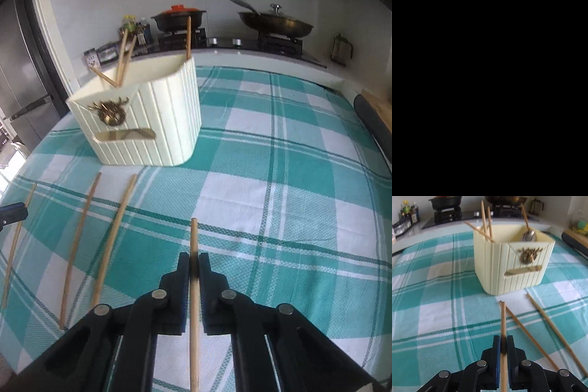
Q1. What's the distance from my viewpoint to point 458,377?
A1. 6.2 cm

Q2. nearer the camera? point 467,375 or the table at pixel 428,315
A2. point 467,375

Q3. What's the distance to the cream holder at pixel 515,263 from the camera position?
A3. 22.6 cm

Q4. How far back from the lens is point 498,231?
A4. 28.6 cm

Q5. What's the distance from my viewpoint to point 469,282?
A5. 30.7 cm

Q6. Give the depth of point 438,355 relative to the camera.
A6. 18.0 cm

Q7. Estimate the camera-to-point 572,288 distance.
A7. 30.6 cm

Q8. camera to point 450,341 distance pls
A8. 20.1 cm

